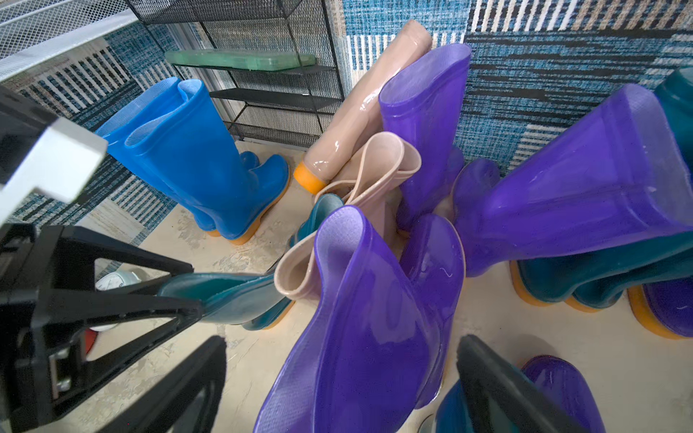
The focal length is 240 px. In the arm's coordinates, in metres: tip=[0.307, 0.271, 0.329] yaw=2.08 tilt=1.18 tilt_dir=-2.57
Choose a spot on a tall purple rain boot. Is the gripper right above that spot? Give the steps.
Tall purple rain boot: pixel (600, 191)
Where the gripper would land: (363, 388)
Gap right in the image ≈ 0.219 m
Gap up in the image ≈ 0.133 m
Image right, in the arm's axes = (cos(yaw), sin(yaw)) = (cos(2.08), sin(2.08)) = (-0.487, 0.873)
Image up, in the arm's axes = (-sin(yaw), cos(yaw)) = (-0.873, -0.487)
Move = gap right · image right + gap up · image up = 0.219 · (-0.487, 0.873) + 0.133 · (-0.873, -0.487) = (-0.223, 0.126) m
Goal = tip + move = (0.307, 0.271) + (-0.223, 0.126) = (0.084, 0.397) m
Length of the move = √((-0.223)² + 0.126²) = 0.256 m
Lined up (within 0.02 m)? 0.256 ≥ 0.02, so no
